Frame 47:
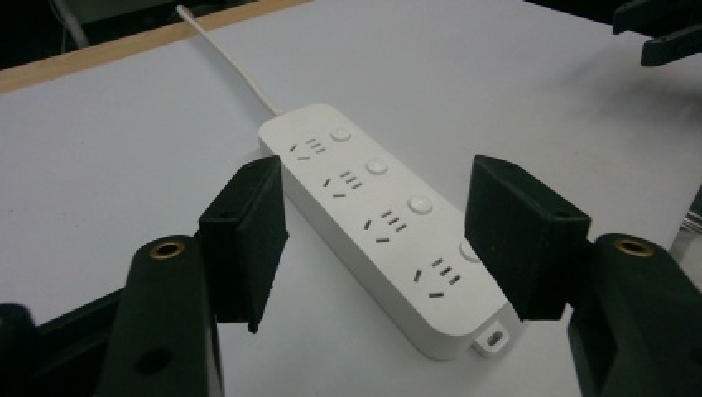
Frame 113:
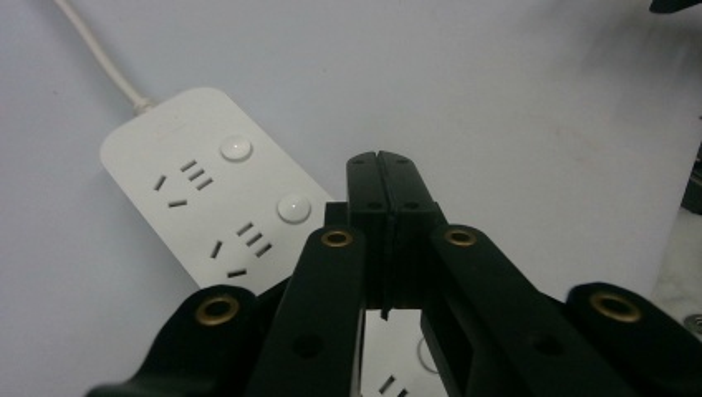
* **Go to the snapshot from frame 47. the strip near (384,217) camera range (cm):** 21.7
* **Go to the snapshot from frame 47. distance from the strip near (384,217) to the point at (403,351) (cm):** 7.5
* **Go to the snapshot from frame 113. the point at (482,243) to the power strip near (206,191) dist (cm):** 12.8
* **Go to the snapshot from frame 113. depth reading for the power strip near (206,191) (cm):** 16.2
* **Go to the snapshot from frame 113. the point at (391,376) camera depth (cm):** 13.6
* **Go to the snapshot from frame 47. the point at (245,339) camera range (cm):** 19.5
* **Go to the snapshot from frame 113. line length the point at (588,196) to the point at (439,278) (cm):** 19.9
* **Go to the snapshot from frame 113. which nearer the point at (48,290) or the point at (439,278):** point at (439,278)
